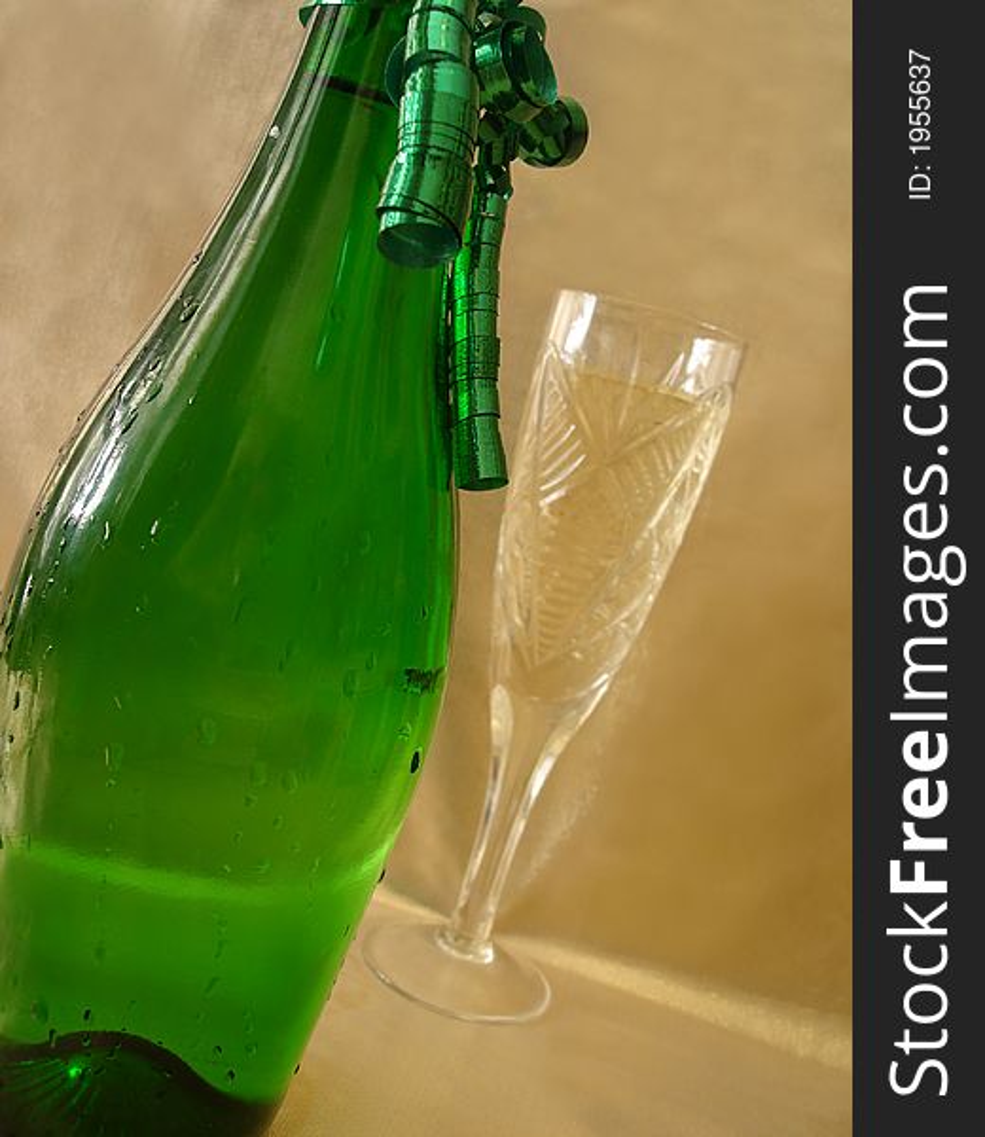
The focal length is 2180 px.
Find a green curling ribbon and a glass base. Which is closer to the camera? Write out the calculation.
Green curling ribbon: at (476, 351), depth ≈ 46.5 cm
Glass base: at (457, 974), depth ≈ 62.4 cm
Comparison: 46.5 < 62.4
Closer: green curling ribbon
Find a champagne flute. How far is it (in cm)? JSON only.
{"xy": [569, 597], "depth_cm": 62.6}
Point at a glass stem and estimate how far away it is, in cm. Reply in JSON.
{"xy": [504, 812], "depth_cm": 64.8}
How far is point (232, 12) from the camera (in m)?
0.792
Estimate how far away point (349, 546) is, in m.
0.461
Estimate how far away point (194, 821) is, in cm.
43.8
